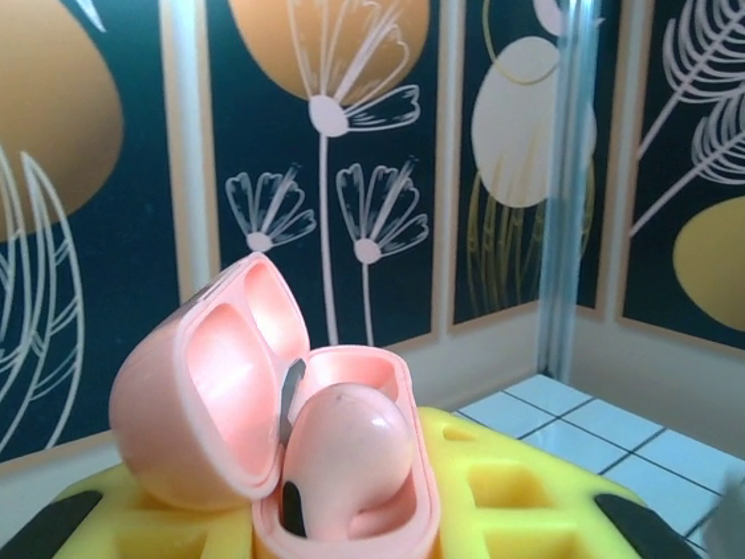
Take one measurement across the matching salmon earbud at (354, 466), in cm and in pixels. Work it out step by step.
Physical span ≈ 1.5 cm
Opposite edges: (286, 447), (405, 481)
Span in pixels = √((405 - 286)² + (481 - 447)²) = 124 px
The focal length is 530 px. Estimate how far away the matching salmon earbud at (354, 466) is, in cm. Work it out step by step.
Depth = focal length · physical span / span in pixels = 530 · 1.5 / 124 = 6.4 cm
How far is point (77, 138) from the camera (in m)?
0.45
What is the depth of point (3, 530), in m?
0.47
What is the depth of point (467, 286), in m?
0.77
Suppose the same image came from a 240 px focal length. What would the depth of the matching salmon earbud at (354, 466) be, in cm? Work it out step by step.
Depth = focal length · physical span / span in pixels = 240 · 1.5 / 124 = 2.9 cm
